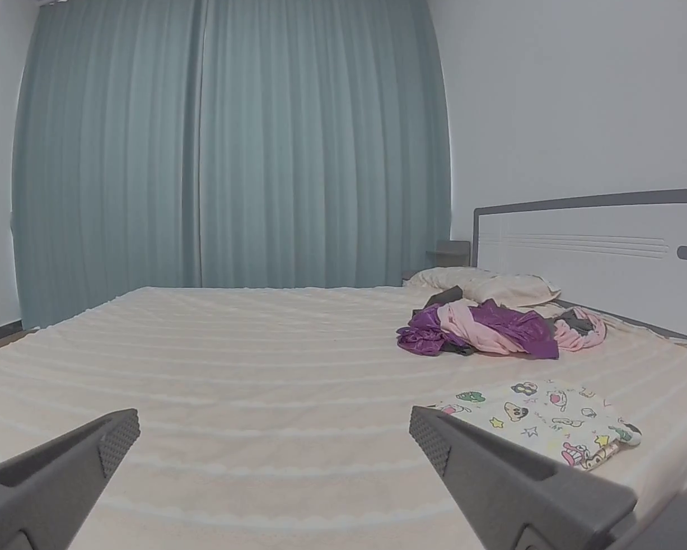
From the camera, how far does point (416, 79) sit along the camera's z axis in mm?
1915

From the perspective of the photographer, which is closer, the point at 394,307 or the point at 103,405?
the point at 103,405

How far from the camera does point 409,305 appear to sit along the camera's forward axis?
3.914ft

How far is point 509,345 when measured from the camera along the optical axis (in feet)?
2.228

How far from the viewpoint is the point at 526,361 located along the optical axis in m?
0.656

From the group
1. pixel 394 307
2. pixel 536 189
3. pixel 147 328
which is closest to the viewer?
pixel 147 328

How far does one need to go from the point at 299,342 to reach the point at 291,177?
1.307m

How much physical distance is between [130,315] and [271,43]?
6.344 ft

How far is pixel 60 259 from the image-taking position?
4.558 feet

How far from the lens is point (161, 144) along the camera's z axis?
4.965ft

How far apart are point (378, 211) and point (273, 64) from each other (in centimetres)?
122.6

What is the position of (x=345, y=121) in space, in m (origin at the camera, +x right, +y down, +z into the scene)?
(0.048, -1.011, 1.809)

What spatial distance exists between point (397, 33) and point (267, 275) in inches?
80.43

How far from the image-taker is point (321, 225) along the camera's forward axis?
1.850 meters

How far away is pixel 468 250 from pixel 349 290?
2.981ft

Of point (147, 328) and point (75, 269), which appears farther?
point (75, 269)

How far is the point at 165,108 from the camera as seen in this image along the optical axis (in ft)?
4.886

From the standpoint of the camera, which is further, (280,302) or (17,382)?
(280,302)

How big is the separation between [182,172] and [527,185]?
6.433 ft

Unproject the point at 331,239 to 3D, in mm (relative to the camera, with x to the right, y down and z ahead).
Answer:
(-72, -229, 1880)

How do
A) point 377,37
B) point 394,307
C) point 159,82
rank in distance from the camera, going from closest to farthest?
point 394,307 < point 159,82 < point 377,37

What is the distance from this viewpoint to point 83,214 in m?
1.409

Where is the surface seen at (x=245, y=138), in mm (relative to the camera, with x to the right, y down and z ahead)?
(-589, -875, 1658)
